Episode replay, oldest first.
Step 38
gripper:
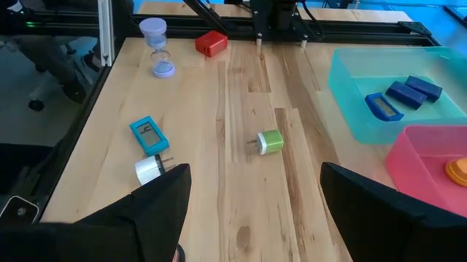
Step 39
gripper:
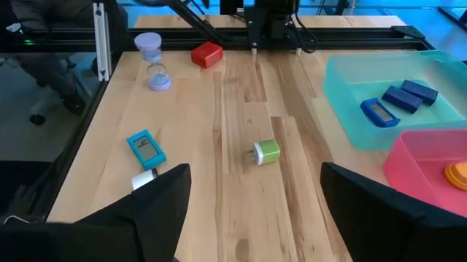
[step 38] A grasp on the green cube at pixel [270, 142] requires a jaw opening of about 36 mm.
